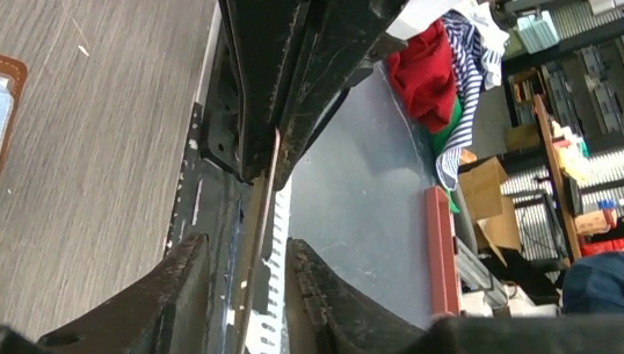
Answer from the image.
Q: In this picture, how far from the camera is the spot at (500, 207)?
(a) 25.554 m (b) 12.195 m (c) 2.777 m (d) 5.820 m
A: c
Q: Please report how much more distance separates the camera from the spot at (451, 237) than from the spot at (129, 163).
(a) 0.272 m (b) 0.691 m (c) 0.433 m
A: c
Q: Which one is less deep in the scene, the spot at (21, 273) or the spot at (303, 338)?
(a) the spot at (303, 338) (b) the spot at (21, 273)
A: a
Q: How far off is the spot at (178, 161) from whoever took this picture?
(a) 1.197 m (b) 0.355 m (c) 0.193 m (d) 0.652 m
A: b
